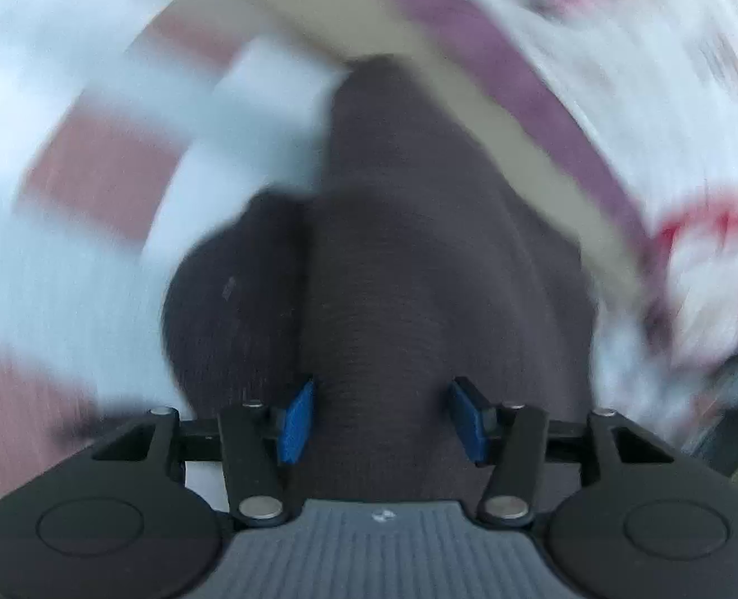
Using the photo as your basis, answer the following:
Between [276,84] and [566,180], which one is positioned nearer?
[276,84]

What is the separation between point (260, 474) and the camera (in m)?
0.07

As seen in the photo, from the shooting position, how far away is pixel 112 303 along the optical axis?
0.15 m

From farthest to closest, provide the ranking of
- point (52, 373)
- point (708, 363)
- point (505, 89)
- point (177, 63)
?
point (708, 363)
point (505, 89)
point (177, 63)
point (52, 373)

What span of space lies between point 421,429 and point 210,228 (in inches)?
5.39

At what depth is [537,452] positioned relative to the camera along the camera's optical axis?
0.256ft

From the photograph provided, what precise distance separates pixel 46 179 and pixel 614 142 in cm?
51.6

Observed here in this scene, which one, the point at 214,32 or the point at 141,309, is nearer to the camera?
the point at 141,309

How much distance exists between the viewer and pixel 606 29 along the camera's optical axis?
286 mm

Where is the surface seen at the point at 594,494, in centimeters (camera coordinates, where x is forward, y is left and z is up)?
(6.1, -4.0, -3.5)

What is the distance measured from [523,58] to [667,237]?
15.57 inches

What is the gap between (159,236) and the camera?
174mm

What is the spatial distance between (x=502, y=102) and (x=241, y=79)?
25.6cm

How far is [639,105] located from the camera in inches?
13.81

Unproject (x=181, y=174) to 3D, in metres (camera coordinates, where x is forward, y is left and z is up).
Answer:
(0.195, 0.097, 0.065)

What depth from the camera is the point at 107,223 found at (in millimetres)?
158

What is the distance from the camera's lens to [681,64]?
0.30 metres

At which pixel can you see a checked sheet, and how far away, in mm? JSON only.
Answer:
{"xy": [68, 291], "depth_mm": 135}

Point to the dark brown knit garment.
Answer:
(431, 256)
